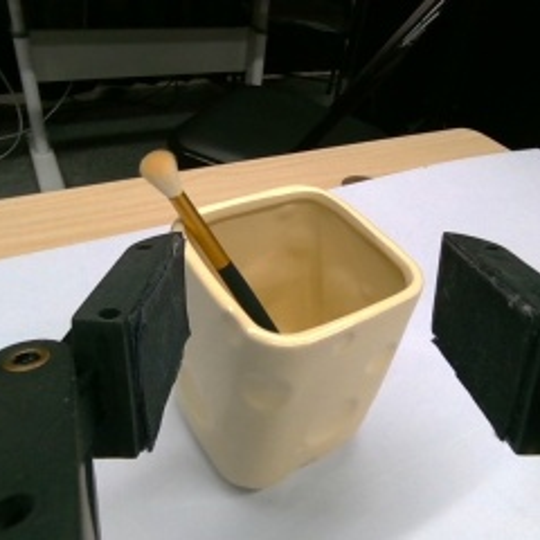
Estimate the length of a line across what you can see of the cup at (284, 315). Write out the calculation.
Actual span: about 13.4 cm
Edge pixels: (220, 471), (333, 196)
Span in pixels = sqrt((333 - 220)^2 + (471 - 196)^2) = 297 px
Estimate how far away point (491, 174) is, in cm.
50.2
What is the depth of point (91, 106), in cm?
190.0
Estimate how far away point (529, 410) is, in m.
0.080
